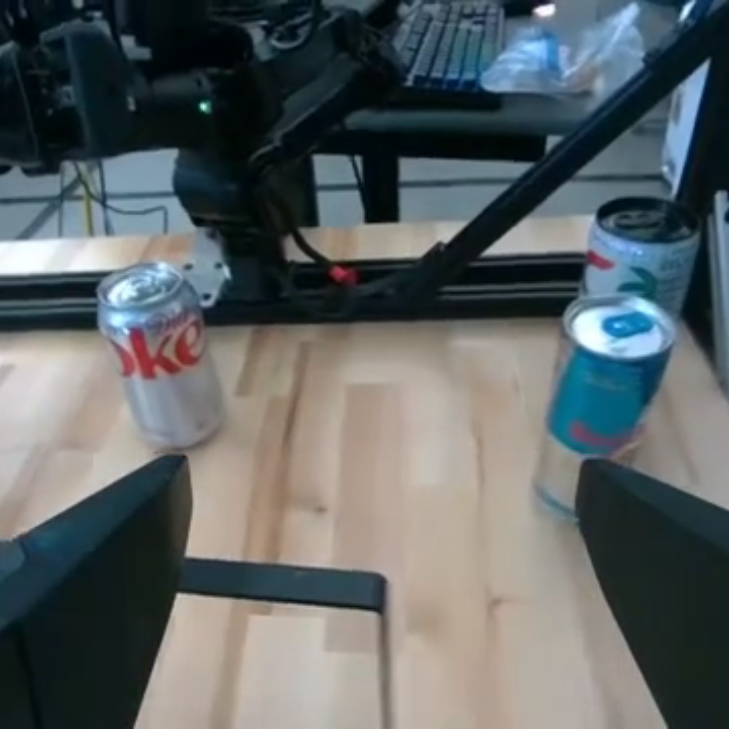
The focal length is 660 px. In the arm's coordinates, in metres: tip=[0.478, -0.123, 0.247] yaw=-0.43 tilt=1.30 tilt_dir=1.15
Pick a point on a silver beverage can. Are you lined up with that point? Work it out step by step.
Silver beverage can: at (150, 312)
Spot straight below the gripper: below the picture
Offset right in the picture ≈ -0.124 m
Offset up in the picture ≈ 0.268 m
Picture right, in the arm's axes = (cos(yaw), sin(yaw)) = (cos(-0.43), sin(-0.43)) = (0.909, -0.417)
Picture up, in the arm's axes = (-sin(yaw), cos(yaw)) = (0.417, 0.909)
Move = offset right × picture right + offset up × picture up = -0.124 × (0.909, -0.417) + 0.268 × (0.417, 0.909) = (-0.001, 0.295) m
Goal = tip + move = (0.478, -0.123) + (-0.001, 0.295) = (0.477, 0.172) m
Length of the move = √((-0.001)² + 0.295²) = 0.295 m
Lined up (within 0.02 m)? 0.295 ≥ 0.02, so no
